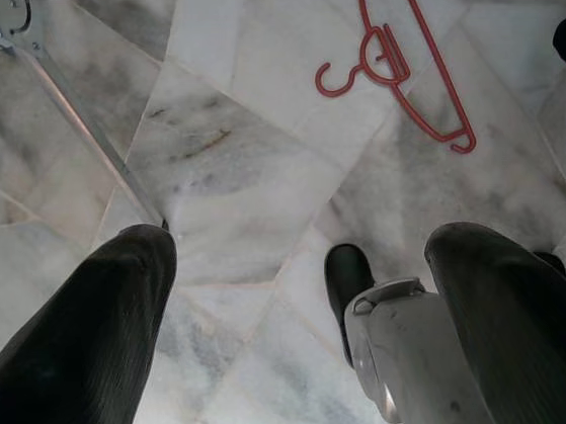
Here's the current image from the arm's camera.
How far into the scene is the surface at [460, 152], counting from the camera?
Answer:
The depth of the surface at [460, 152] is 61.9 centimetres.
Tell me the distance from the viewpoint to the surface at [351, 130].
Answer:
The photo places the surface at [351, 130] at a depth of 63.4 centimetres.
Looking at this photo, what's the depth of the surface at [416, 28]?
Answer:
Looking through the camera, the surface at [416, 28] is about 62.2 centimetres away.
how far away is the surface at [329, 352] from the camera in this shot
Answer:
The distance from the camera to the surface at [329, 352] comes out to 63.4 centimetres.
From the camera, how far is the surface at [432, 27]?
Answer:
The surface at [432, 27] appears at a camera distance of 62.0 centimetres.
